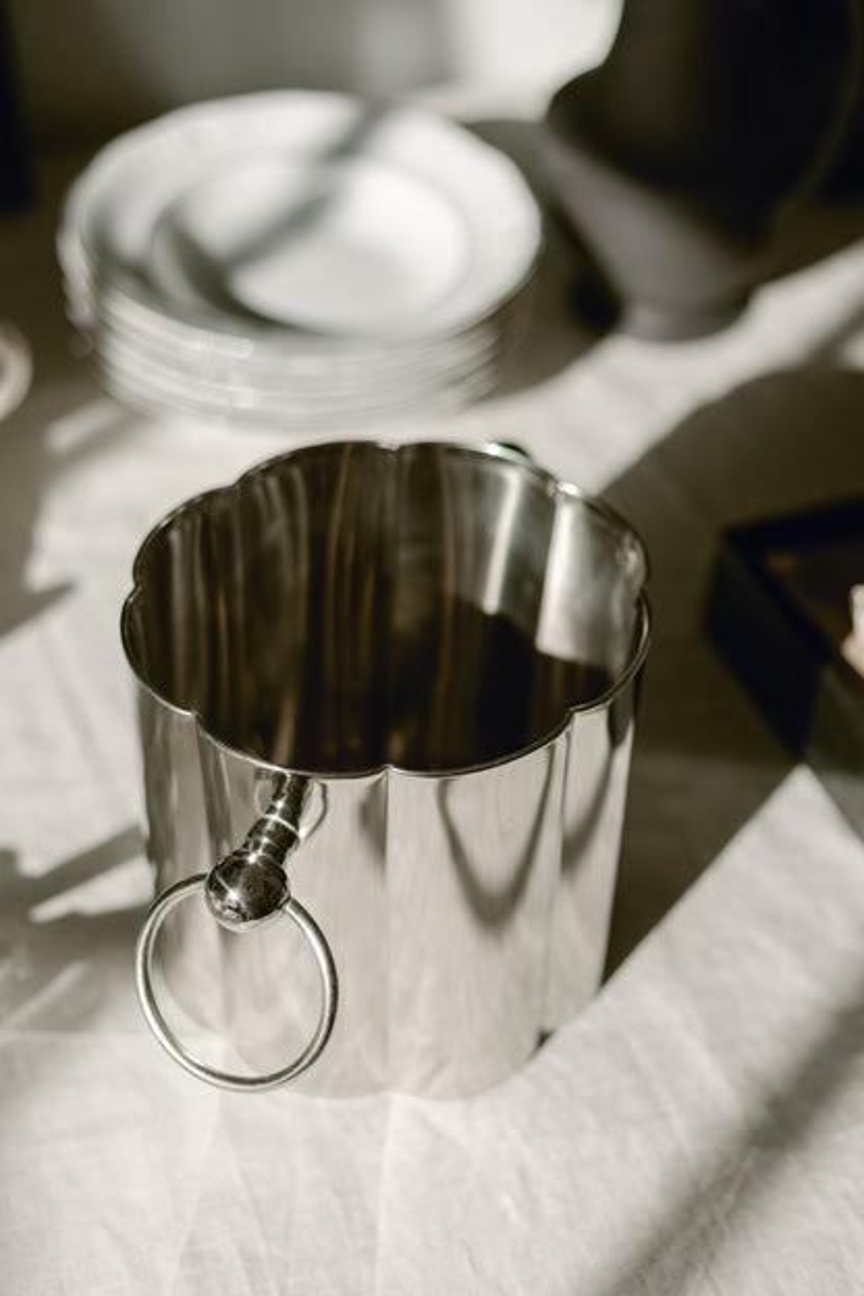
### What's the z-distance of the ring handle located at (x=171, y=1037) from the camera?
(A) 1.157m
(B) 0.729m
B

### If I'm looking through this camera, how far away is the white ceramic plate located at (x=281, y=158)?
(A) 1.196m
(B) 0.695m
A

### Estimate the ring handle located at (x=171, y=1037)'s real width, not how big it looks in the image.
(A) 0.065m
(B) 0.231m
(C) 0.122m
A

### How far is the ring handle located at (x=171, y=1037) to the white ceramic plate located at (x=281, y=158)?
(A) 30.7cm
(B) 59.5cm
B

